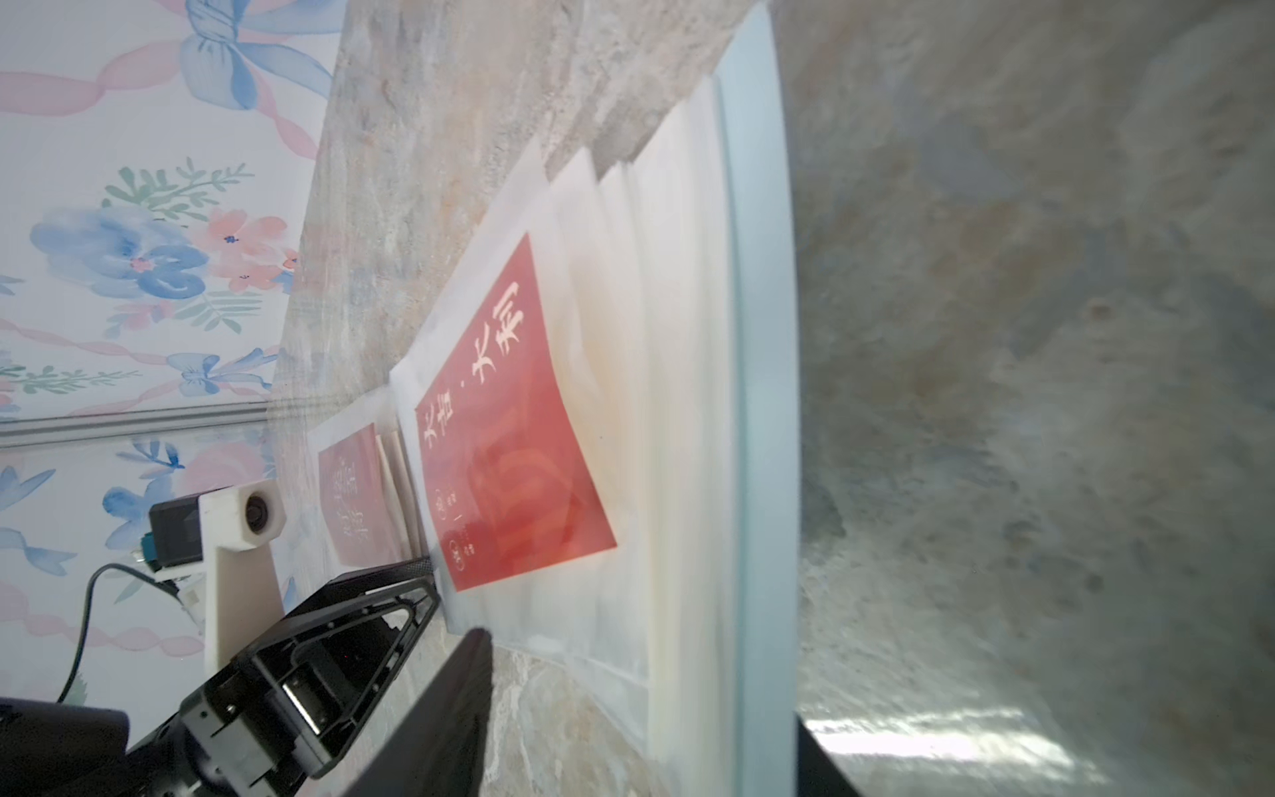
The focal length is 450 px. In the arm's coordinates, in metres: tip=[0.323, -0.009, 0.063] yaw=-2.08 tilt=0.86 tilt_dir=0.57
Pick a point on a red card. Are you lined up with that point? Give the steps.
Red card: at (511, 496)
Going straight down, the gripper lands at: (752, 562)
Gap right in the picture ≈ -0.106 m
Gap up in the picture ≈ -0.002 m
Picture right, in the arm's axes = (cos(yaw), sin(yaw)) = (cos(-2.08), sin(-2.08)) = (-0.487, -0.873)
Picture up, in the arm's axes = (-sin(yaw), cos(yaw)) = (0.873, -0.487)
Move = gap right × picture right + gap up × picture up = -0.106 × (-0.487, -0.873) + (-0.002) × (0.873, -0.487) = (0.050, 0.094) m
Target = tip + move = (0.323, -0.009) + (0.050, 0.094) = (0.373, 0.085) m
Length of the move = √(0.050² + 0.094²) = 0.106 m
Lined up (within 0.02 m)? 0.106 ≥ 0.02, so no
